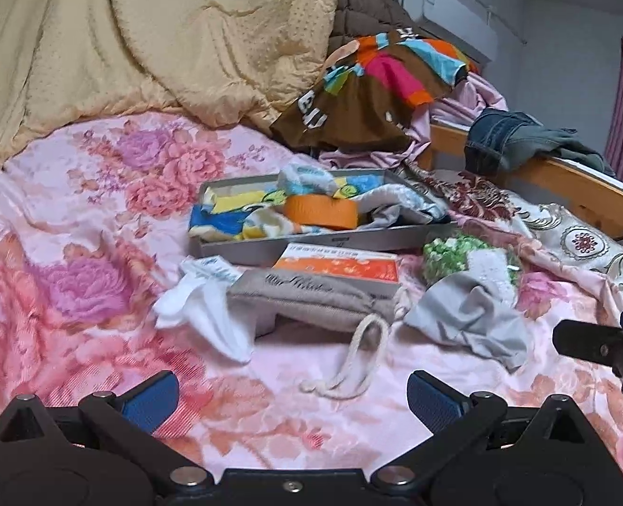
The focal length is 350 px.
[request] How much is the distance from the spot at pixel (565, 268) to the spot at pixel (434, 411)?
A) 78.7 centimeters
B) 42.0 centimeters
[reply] B)
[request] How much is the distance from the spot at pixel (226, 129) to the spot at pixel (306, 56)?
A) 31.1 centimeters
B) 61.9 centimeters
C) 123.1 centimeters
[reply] A)
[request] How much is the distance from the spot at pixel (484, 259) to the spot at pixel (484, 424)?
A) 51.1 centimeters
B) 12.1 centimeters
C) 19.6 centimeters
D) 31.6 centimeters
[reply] D)
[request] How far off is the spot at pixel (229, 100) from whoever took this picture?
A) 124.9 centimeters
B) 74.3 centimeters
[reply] B)
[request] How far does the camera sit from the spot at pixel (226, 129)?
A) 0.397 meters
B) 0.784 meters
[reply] B)
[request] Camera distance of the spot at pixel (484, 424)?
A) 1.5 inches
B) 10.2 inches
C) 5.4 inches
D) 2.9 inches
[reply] D)
